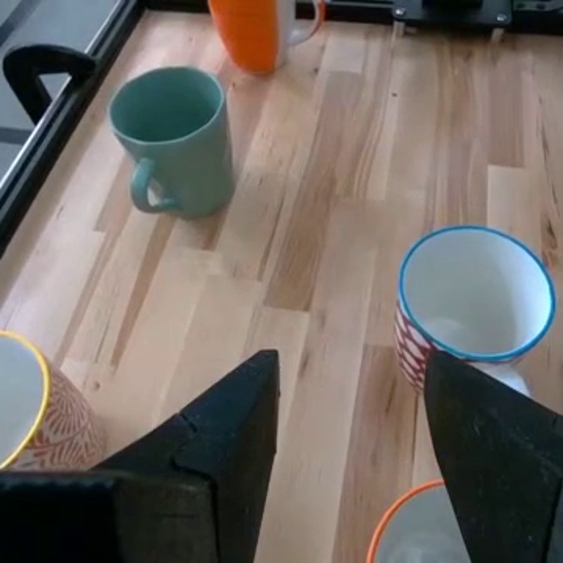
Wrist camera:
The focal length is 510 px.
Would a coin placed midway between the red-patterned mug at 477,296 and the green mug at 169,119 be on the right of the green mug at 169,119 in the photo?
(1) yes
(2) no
1

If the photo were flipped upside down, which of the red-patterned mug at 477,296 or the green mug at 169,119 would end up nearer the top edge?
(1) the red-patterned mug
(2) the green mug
1

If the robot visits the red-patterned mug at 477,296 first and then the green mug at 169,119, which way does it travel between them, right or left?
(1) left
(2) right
1

